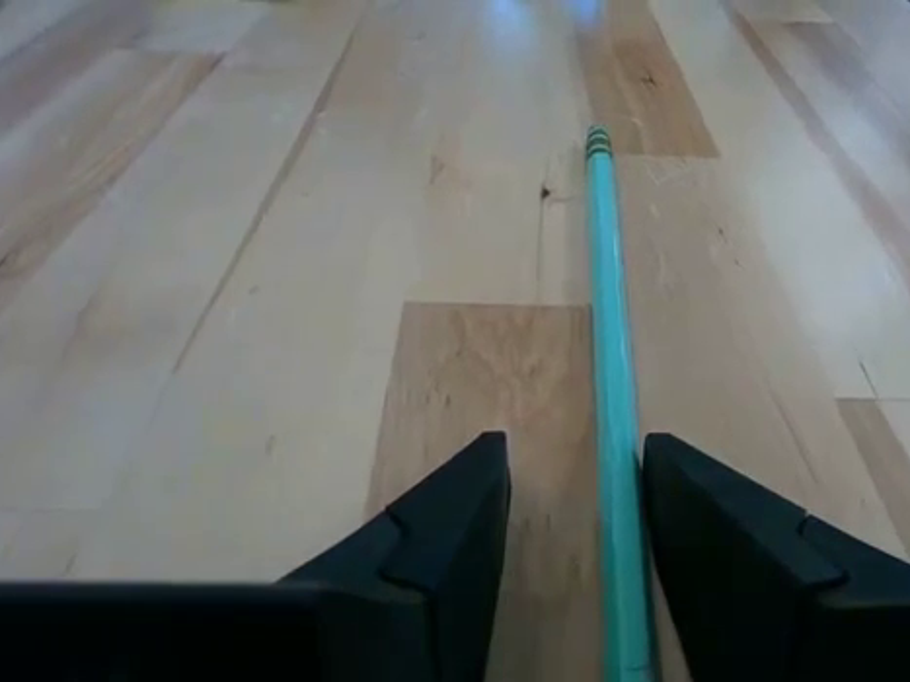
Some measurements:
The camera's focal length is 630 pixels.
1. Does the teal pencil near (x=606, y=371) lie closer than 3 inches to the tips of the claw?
yep
